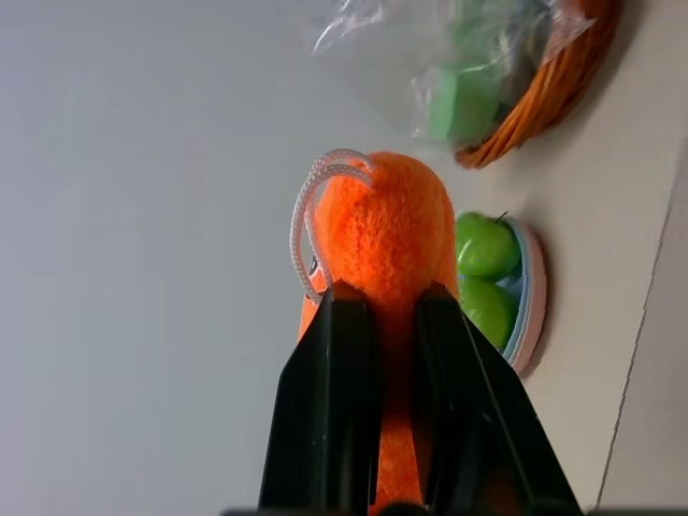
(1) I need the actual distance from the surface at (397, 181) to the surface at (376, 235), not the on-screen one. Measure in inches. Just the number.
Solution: 0.5
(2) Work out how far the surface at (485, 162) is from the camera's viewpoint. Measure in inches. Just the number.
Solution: 16.7
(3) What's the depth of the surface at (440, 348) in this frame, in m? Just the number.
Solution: 0.069
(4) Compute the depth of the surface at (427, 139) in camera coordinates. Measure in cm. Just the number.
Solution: 44.1
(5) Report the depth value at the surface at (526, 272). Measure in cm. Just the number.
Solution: 37.5
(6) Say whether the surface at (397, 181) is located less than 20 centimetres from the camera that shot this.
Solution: yes
